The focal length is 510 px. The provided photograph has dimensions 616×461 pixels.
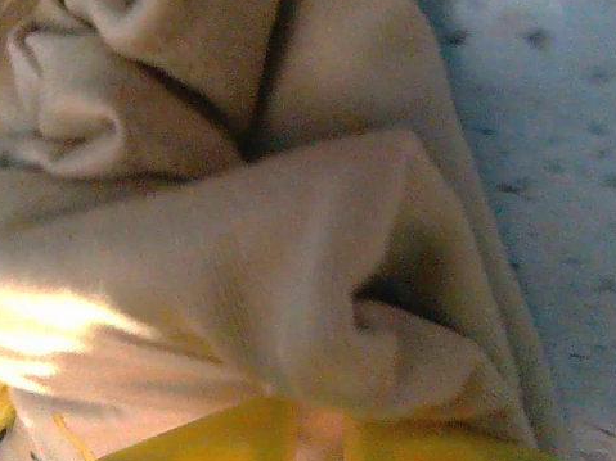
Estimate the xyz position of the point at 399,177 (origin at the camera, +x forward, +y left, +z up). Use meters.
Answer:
(0.060, -0.011, 0.006)

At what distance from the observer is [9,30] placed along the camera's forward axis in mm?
81

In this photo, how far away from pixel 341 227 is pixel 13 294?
5.5 centimetres

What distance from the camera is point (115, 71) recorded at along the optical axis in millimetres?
68

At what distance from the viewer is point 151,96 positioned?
0.068 meters

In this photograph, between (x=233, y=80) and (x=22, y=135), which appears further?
(x=22, y=135)

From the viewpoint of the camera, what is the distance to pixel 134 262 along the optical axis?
68mm

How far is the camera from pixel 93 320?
0.077 meters

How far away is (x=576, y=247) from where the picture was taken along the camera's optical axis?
63 mm

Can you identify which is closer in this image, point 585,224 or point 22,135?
point 585,224

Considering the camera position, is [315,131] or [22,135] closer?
[315,131]

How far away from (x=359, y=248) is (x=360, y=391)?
0.019m

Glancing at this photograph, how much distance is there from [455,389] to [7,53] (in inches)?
3.43

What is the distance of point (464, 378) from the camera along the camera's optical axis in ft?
0.211

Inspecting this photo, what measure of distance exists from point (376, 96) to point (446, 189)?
0.014 meters

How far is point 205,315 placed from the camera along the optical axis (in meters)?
0.067

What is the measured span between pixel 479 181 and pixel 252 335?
0.035 meters

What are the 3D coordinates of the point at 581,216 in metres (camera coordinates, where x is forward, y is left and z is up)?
(0.060, -0.033, 0.002)

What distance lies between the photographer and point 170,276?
6.7cm

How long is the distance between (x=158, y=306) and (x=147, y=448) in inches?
0.77

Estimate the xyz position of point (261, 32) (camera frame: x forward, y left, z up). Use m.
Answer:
(0.062, 0.006, 0.025)
